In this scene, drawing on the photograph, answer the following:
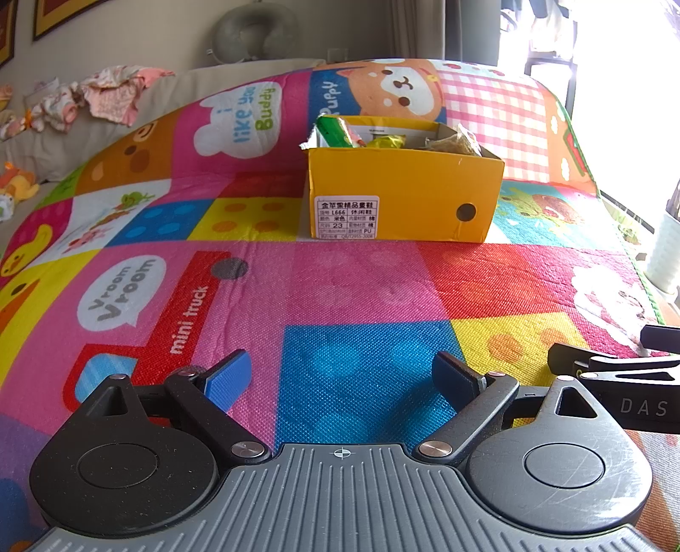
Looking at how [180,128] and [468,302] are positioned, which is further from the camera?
[180,128]

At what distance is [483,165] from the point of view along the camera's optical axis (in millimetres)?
223

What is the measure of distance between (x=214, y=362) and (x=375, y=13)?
1.350m

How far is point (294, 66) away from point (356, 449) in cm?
111.9

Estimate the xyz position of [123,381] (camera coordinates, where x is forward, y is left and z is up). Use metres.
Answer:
(0.080, 0.069, -0.032)

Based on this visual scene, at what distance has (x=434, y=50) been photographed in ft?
2.147

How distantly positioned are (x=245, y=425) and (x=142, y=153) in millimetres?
452

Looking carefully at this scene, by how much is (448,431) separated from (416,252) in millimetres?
192

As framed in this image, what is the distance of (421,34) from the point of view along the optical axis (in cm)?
65.0

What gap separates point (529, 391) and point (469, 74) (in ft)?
1.688

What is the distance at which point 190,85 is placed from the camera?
2.785 feet

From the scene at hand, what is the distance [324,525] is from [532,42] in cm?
335.9

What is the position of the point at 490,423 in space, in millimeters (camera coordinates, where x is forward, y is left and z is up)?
(71, -40, -38)

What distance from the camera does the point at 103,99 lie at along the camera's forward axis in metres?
0.779

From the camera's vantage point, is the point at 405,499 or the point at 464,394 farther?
the point at 464,394

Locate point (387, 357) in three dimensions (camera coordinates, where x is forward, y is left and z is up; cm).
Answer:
(16.2, -2.4, -4.0)

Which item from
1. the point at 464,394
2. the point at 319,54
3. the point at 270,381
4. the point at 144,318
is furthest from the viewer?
the point at 319,54

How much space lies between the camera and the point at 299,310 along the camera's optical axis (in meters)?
0.190

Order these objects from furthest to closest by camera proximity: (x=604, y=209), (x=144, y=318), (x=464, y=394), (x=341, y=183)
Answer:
(x=604, y=209) > (x=341, y=183) > (x=144, y=318) > (x=464, y=394)

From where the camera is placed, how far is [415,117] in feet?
1.303

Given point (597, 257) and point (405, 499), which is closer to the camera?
point (405, 499)

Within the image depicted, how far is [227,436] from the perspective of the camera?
6.4cm

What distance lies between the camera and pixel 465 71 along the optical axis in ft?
1.349
